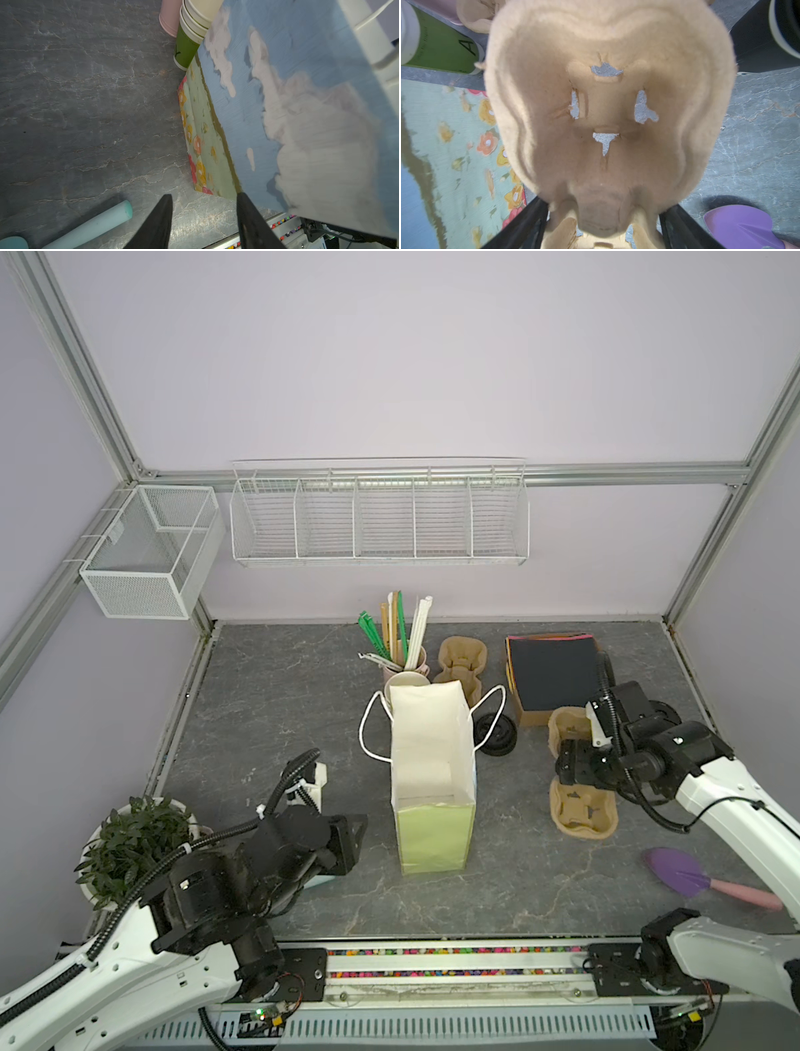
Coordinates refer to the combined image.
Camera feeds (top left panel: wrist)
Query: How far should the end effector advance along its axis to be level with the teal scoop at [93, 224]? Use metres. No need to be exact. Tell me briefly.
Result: The axial distance from the jaws to the teal scoop at [93, 224] is 0.05 m.
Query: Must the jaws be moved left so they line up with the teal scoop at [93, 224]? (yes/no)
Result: Yes
